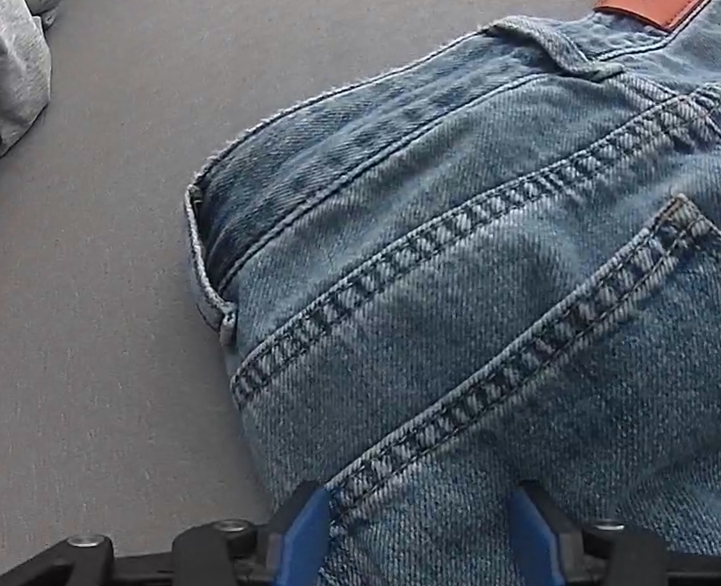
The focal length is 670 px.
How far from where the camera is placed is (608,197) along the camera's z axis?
0.529 ft

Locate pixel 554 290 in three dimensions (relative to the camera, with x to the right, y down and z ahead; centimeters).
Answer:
(4.4, -0.1, 14.6)

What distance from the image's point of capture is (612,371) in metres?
0.137

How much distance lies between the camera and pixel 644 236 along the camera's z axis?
141 mm

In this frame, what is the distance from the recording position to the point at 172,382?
19.6 cm

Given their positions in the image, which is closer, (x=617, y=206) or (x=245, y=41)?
(x=617, y=206)

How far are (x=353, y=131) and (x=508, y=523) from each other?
0.115 m

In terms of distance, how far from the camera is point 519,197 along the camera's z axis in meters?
0.162

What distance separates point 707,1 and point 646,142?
11.8 cm

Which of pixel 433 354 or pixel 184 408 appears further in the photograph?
pixel 184 408

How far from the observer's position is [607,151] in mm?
167

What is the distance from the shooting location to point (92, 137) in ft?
0.868

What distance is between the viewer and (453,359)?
14.8 centimetres

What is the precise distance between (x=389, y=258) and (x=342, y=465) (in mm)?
51

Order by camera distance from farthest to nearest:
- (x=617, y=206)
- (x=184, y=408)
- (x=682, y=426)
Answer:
(x=184, y=408) → (x=617, y=206) → (x=682, y=426)

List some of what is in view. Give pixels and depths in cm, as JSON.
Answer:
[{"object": "grey table", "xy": [66, 406], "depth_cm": 19.9}, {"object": "jeans", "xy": [644, 316], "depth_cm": 13.8}]

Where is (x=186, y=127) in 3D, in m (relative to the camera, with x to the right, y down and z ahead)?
(-0.071, -0.067, 0.255)
